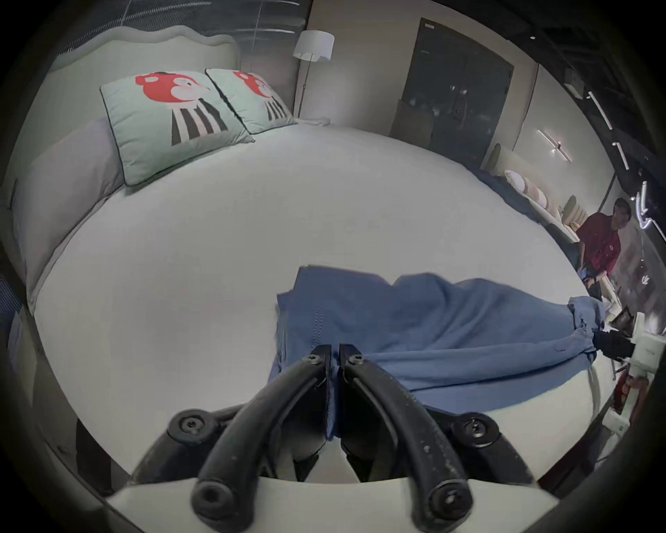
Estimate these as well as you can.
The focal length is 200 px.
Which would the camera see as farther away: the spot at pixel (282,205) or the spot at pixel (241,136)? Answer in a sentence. Comparing the spot at pixel (282,205) with the spot at pixel (241,136), the object at greater depth is the spot at pixel (241,136).
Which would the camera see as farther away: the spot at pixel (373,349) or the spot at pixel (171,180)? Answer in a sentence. Comparing the spot at pixel (373,349) with the spot at pixel (171,180), the object at greater depth is the spot at pixel (171,180).
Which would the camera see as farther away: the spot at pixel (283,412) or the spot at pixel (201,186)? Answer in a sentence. Comparing the spot at pixel (283,412) with the spot at pixel (201,186), the object at greater depth is the spot at pixel (201,186).
